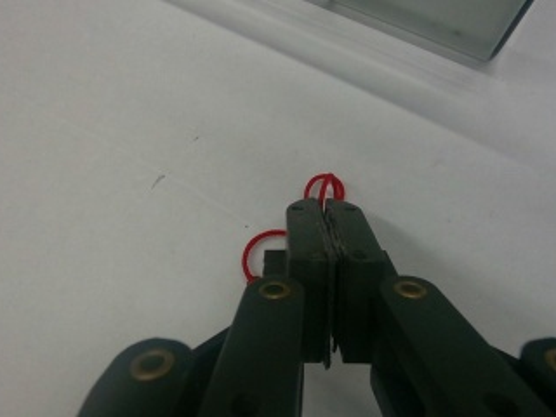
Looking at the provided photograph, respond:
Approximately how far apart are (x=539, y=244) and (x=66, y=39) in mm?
182

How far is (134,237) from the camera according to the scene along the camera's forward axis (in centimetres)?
12.1

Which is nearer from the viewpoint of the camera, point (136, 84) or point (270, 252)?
point (270, 252)

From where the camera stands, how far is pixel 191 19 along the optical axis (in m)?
0.146

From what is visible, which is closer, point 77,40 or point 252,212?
point 252,212

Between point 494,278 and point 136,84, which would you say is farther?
point 136,84

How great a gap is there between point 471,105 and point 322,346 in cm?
9.4

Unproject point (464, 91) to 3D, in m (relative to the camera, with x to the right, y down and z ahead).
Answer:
(0.063, -0.039, 0.124)

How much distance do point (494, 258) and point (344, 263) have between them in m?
0.059

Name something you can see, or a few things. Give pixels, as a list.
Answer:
- red rubber band (324, 185)

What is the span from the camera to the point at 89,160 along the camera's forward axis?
13.2 centimetres

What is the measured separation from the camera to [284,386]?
0.163 feet

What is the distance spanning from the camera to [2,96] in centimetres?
14.5

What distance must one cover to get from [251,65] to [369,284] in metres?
0.096

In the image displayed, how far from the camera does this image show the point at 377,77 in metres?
0.129

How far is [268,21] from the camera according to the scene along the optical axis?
0.142 m

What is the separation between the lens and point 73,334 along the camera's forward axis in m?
0.114

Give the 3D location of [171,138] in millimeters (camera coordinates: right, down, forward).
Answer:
(-37, -24, 131)
